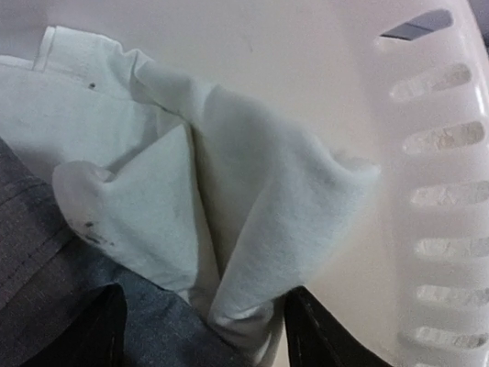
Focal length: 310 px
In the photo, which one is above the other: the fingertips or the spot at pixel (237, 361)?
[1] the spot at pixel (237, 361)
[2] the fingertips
[2]
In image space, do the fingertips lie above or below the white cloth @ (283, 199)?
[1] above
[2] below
[2]
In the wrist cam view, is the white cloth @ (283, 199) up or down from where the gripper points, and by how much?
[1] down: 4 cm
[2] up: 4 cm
[2]
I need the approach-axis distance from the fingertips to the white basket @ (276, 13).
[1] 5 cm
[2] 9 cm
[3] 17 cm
[3]
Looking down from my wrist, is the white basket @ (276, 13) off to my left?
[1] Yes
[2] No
[2]
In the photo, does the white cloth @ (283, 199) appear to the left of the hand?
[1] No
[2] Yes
[1]
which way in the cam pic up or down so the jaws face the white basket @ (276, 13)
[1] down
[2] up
[2]
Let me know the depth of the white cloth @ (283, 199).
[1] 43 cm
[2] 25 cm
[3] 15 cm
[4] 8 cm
[4]
